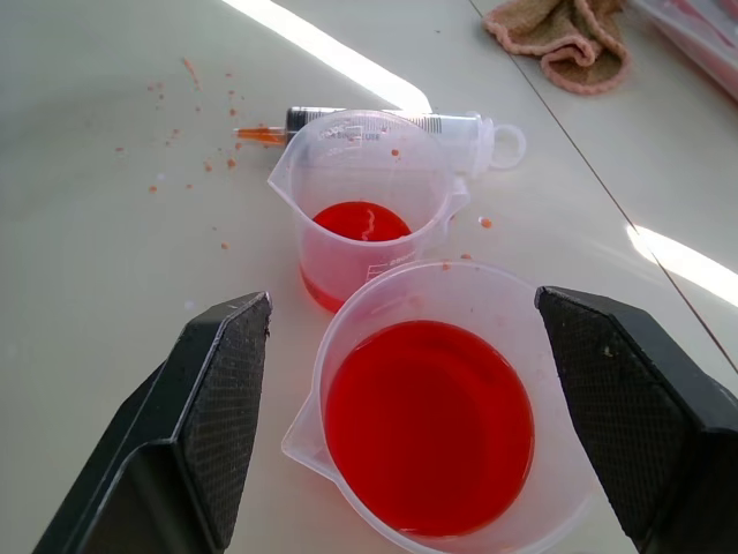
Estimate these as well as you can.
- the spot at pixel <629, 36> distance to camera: 0.409 m.
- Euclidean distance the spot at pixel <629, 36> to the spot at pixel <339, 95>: 0.279 m.
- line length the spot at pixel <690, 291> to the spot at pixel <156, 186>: 0.350 m.
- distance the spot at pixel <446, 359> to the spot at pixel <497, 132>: 0.213 m.
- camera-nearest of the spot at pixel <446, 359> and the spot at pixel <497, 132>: The spot at pixel <446, 359>.
